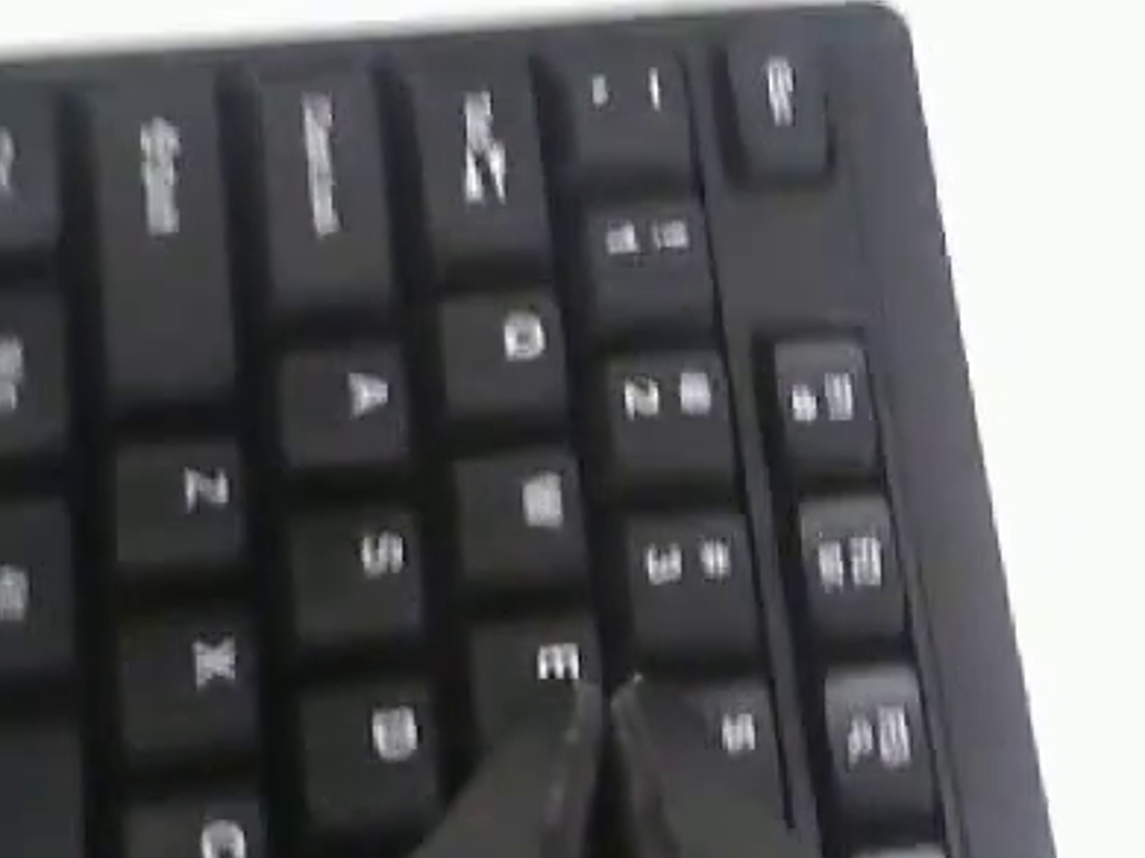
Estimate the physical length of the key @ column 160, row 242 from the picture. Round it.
0.04 m.
